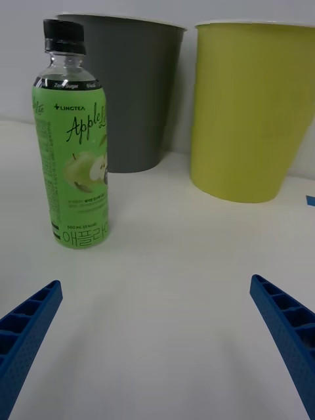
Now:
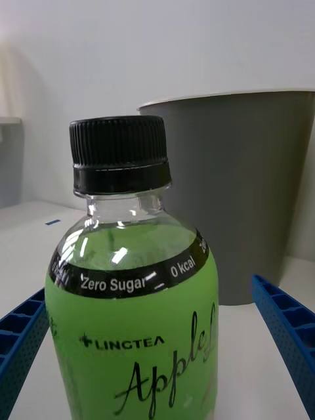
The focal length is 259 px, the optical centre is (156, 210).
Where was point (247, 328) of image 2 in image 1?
[134, 182]
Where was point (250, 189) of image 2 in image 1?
[137, 90]
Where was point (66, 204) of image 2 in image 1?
out of view
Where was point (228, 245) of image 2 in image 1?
[123, 130]
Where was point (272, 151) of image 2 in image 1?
[150, 64]
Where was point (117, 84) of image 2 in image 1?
out of view
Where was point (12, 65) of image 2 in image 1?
out of view
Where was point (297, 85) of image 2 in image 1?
[177, 19]
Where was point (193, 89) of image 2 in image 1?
[101, 5]
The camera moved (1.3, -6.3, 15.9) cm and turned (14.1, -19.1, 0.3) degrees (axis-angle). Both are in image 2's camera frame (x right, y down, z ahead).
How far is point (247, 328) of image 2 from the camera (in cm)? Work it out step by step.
In image 1: (134, 182)
Lens distortion: small
With the camera's turn undone = (134, 182) rotated by (-14.1, 19.1, -0.3) degrees = (222, 247)
Parallax in y = 247 − 328 = -81 px
Pixels from centre = 247 − 210 = 37 px
Depth = (focal length × move down − pixels from centre × move ahead) ÷ parallax = (259 × (-6.3) − 37 × 15.9) ÷ (-81) = (-1631.7 − 588.3) ÷ (-81) = -2220 ÷ (-81) = 27.4 cm
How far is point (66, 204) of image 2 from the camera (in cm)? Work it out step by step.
In image 1: out of view, so can't triangulate
Depth ≈ 73.6 cm
